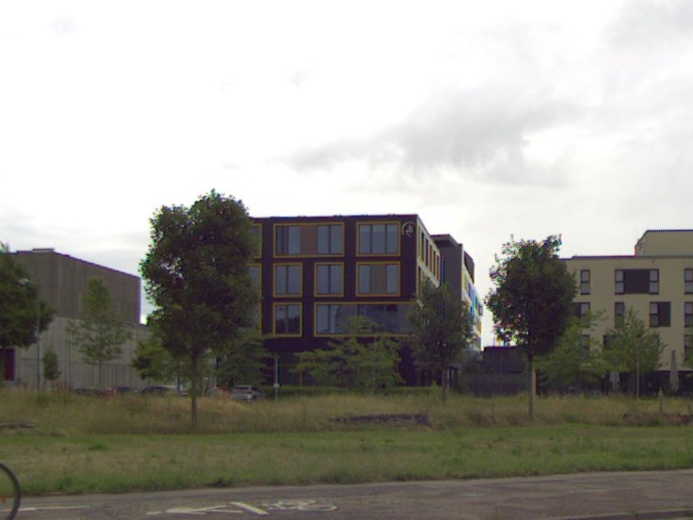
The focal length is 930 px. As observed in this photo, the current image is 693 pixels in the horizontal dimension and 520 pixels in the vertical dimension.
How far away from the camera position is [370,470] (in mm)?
13614

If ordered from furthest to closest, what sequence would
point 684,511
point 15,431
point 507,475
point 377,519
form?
point 15,431 → point 507,475 → point 684,511 → point 377,519

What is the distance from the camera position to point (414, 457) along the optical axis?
1575 cm

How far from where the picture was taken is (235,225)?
92.0 feet

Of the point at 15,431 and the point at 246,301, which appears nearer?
the point at 15,431

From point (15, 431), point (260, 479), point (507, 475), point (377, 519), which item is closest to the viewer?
point (377, 519)

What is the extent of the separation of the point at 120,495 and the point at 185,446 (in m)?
8.04

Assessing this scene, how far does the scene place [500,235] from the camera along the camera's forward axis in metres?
32.7

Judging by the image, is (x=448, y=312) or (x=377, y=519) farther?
(x=448, y=312)

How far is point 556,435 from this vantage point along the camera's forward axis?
23042 mm

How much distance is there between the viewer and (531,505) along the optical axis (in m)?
10.8

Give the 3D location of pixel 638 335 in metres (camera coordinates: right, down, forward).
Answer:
(23.31, 5.75, 72.64)

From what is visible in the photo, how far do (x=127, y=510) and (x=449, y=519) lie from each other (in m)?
3.61

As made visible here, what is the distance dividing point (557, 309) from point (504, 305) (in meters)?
1.86

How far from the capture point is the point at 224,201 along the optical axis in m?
28.1

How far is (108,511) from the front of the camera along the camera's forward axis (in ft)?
34.1

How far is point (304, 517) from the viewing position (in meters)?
9.96

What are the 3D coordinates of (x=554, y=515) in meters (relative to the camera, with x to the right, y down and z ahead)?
(2.34, 2.75, 10.10)

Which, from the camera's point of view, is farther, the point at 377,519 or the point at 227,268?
the point at 227,268

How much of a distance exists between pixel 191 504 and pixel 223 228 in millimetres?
17577

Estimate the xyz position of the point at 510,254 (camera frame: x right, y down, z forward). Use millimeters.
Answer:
(5868, -169, 33011)

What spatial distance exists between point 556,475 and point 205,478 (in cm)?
540

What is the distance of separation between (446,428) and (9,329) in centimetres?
3648
